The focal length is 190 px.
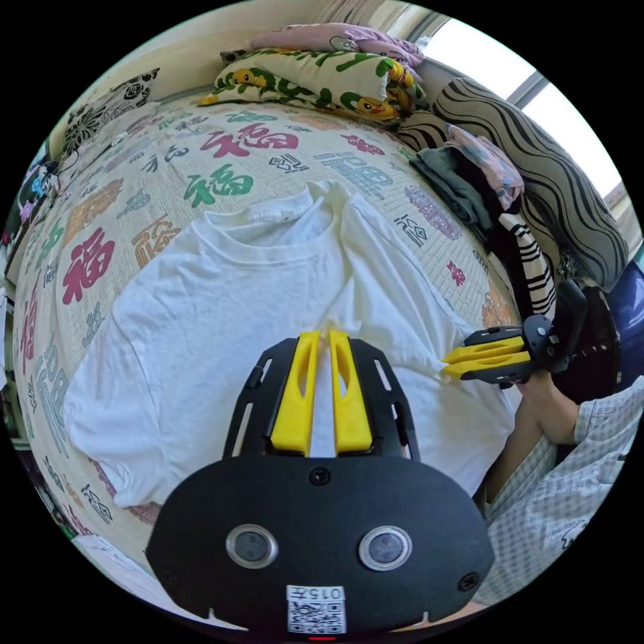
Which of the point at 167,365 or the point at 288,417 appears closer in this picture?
the point at 288,417

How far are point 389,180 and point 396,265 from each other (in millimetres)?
274

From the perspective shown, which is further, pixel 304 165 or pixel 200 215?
pixel 304 165

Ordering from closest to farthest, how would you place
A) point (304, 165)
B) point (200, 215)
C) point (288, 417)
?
point (288, 417) < point (200, 215) < point (304, 165)

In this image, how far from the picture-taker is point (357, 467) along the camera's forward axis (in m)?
0.048

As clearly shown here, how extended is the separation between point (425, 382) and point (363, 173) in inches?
15.94

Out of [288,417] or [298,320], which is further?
[298,320]

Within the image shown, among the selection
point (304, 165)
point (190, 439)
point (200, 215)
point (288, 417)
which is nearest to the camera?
point (288, 417)

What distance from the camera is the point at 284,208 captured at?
19.2 cm

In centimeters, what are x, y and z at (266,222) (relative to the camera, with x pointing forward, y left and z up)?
(18.5, 6.5, 11.8)

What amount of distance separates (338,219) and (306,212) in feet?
0.158

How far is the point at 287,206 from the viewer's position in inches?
7.63

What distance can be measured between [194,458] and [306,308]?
0.619 ft

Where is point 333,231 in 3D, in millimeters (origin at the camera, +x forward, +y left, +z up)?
(233, -10, 128)

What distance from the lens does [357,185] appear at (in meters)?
0.286

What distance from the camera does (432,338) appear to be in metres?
0.223

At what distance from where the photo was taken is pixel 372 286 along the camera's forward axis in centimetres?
21.7

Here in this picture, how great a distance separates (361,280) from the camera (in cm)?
21.5

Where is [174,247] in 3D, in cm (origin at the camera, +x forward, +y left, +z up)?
(15.2, 16.1, 8.7)

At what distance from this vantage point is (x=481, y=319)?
286mm

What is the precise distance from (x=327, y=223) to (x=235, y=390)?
23.4 centimetres

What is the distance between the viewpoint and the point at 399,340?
0.201 meters

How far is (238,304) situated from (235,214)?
0.363 ft
